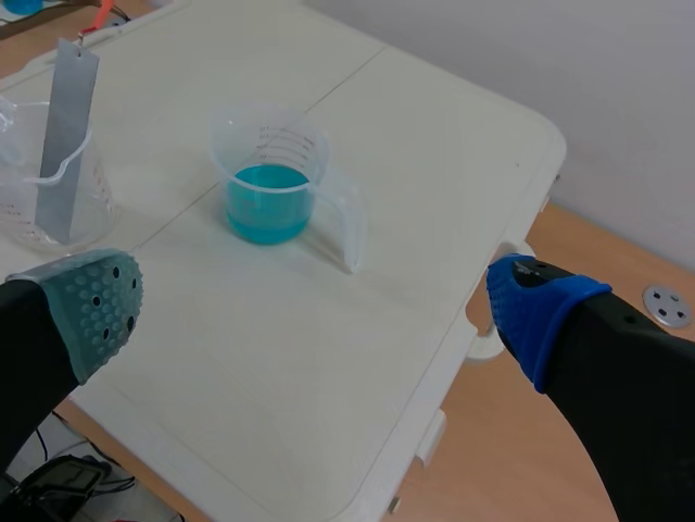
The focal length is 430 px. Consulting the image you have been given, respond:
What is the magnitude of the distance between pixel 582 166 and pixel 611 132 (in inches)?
2.95

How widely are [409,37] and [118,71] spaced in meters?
0.453

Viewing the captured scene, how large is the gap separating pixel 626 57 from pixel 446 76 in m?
0.243

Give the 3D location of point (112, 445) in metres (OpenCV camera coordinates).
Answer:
(-0.159, 0.123, 0.277)

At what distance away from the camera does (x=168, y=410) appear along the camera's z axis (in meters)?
0.289

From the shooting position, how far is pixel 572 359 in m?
0.086

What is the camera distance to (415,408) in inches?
12.29

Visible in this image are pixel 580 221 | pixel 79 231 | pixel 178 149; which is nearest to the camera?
pixel 79 231

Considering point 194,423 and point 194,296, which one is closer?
point 194,423

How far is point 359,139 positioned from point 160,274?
25.0cm

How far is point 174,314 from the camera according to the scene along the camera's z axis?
32.9 cm

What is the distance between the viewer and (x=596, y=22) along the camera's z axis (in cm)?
55.2

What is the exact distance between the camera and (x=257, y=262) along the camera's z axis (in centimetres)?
36.4

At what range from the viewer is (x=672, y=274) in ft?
2.346

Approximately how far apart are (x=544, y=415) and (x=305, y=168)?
435 millimetres

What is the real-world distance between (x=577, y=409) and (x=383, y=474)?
231 mm

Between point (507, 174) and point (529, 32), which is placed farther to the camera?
point (529, 32)

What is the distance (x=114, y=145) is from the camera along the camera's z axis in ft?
1.370

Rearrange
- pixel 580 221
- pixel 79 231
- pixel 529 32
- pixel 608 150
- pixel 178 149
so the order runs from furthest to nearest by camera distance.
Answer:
pixel 580 221, pixel 608 150, pixel 529 32, pixel 178 149, pixel 79 231

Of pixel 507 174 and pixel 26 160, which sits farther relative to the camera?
pixel 507 174

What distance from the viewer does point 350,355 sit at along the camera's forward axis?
32.9cm

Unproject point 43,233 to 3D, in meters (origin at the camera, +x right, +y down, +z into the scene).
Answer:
(-0.233, -0.019, 0.316)

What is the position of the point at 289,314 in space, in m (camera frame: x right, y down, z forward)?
(-0.052, 0.045, 0.342)
